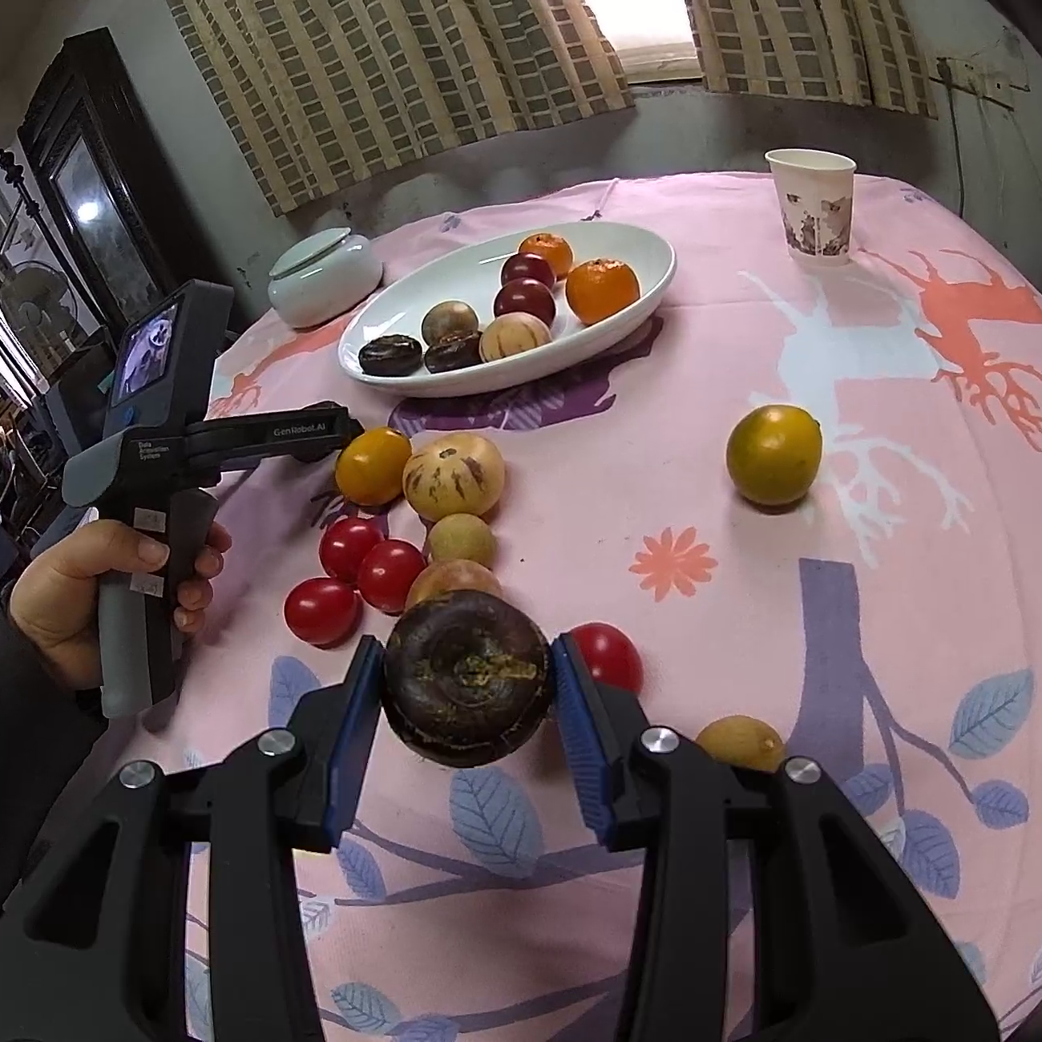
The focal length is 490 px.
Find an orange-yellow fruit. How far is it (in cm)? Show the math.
Location: (373, 466)
Edge pixels: (362, 507), (381, 427)
Size in pixels = √((381 - 362)² + (507 - 427)²) = 82 px
Real size ≈ 4.2 cm
Depth = focal length · real size / size in pixels = 490 · 4.2 / 82 = 25.1 cm
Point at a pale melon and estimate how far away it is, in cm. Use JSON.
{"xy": [454, 478], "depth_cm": 20.4}
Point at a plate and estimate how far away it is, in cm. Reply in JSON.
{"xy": [430, 281], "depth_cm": 41.1}
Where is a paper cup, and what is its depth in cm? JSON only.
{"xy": [810, 209], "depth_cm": 23.1}
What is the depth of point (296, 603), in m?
0.20
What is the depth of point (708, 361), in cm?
24.0
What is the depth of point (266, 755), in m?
0.07
